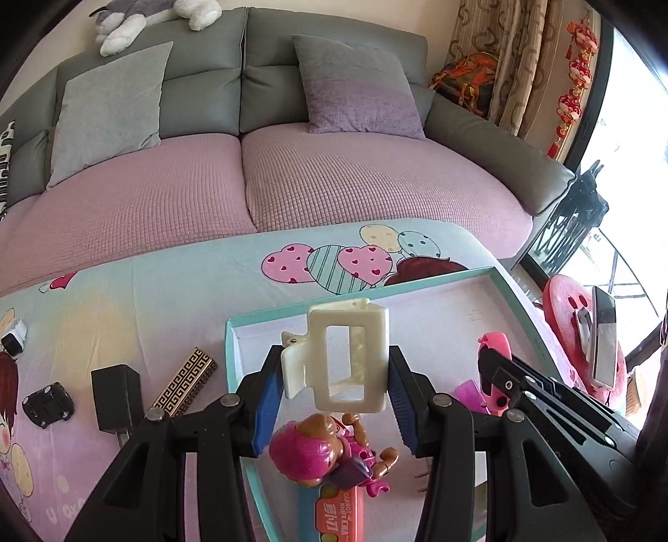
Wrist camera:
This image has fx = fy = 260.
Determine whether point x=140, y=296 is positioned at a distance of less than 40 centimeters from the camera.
Yes
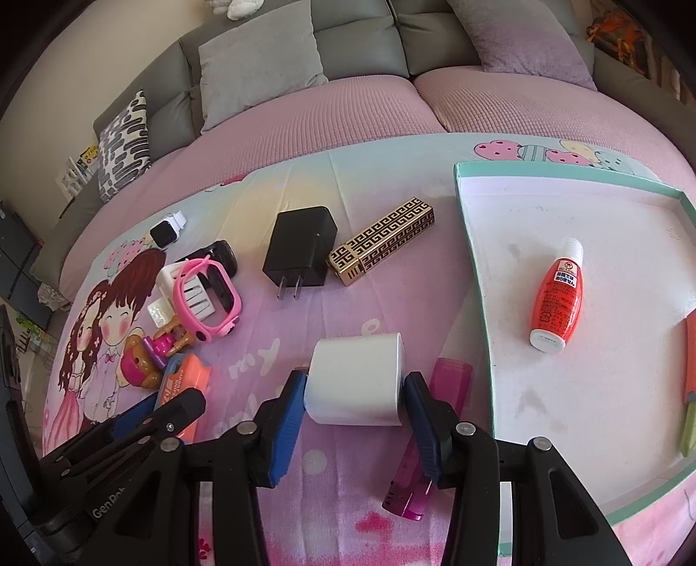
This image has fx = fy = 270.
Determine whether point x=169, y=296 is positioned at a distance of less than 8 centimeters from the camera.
No
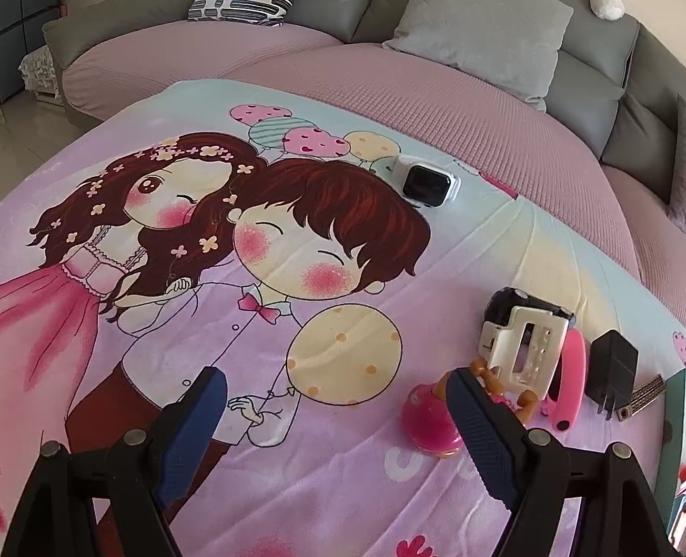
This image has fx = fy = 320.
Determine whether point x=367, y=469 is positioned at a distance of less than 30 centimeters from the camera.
Yes
